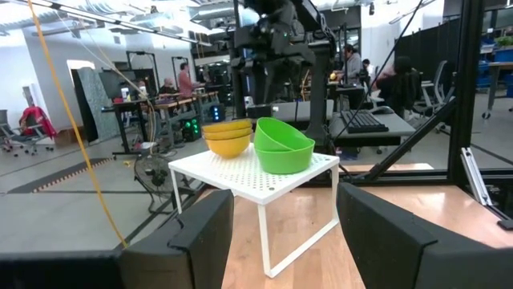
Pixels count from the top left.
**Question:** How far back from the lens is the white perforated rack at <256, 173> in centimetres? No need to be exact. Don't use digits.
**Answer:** Fifty centimetres.

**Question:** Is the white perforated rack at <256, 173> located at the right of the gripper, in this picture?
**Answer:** No.

